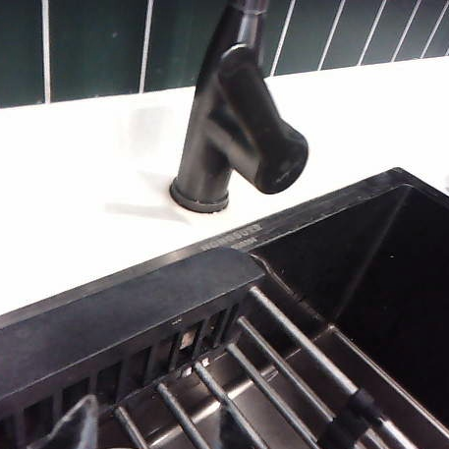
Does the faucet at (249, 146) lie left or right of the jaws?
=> Right.
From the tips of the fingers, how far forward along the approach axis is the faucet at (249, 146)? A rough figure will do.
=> 0.19 metres.
